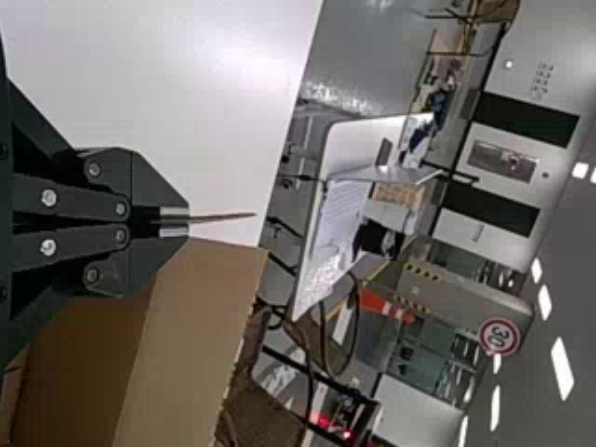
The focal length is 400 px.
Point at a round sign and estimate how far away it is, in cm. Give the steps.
Pixel: (500, 334)
Edge pixels: (481, 337), (518, 337)
Span in the image = 518 − 481 = 37 px
Physical span ≈ 41.9 cm
Distance = focal length × physical span ÷ span in the image = 400 × 41.9 ÷ 37 = 453.0 cm
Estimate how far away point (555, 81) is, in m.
8.96
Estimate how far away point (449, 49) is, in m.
4.98
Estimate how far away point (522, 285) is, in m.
9.79
